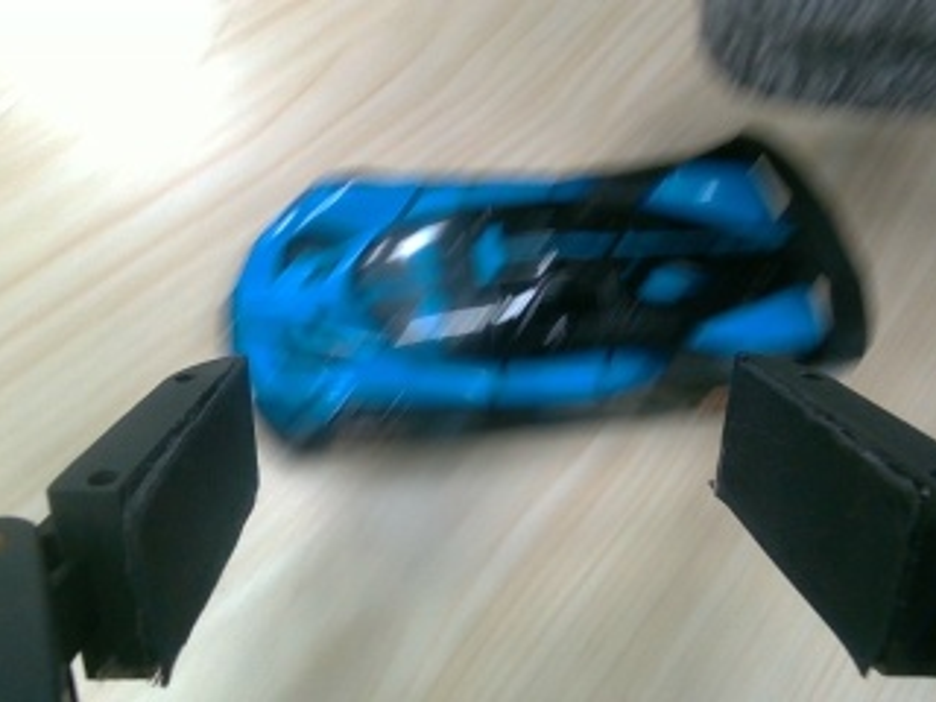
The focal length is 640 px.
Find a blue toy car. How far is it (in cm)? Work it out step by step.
Position in the image: (519, 293)
Opposite edges: (232, 322), (838, 241)
Size in the image = sqrt((838 - 232)**2 + (322 - 241)**2) = 611 px
Actual size ~ 14.8 cm
Distance from the camera = focal length * actual size / size in the image = 640 * 14.8 / 611 = 15.5 cm
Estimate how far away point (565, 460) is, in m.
0.160
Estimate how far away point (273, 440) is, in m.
0.158
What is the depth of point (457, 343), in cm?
14.5
